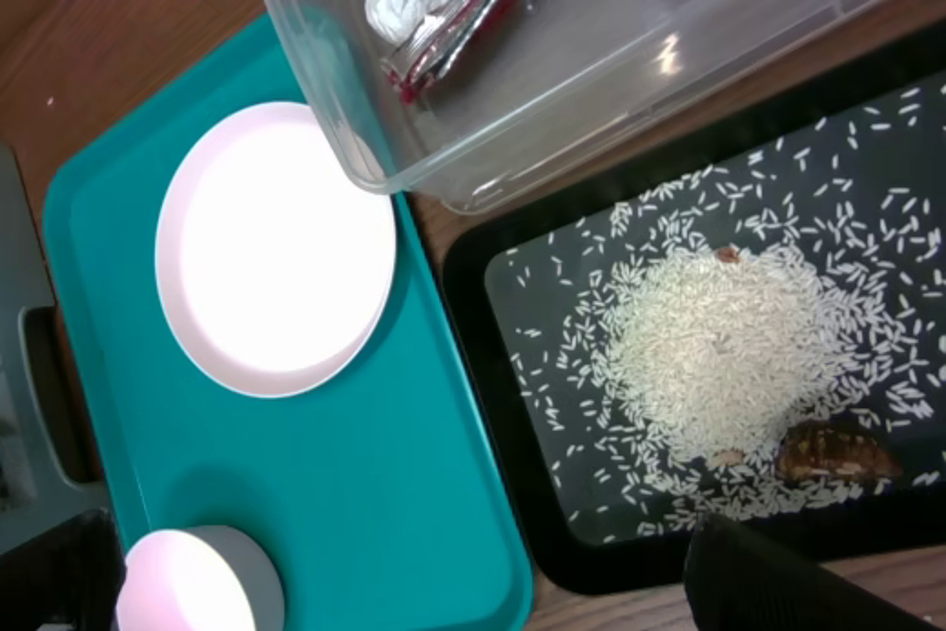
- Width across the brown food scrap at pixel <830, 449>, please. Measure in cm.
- about 2.2 cm
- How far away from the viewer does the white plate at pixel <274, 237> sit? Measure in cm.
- about 39.4 cm
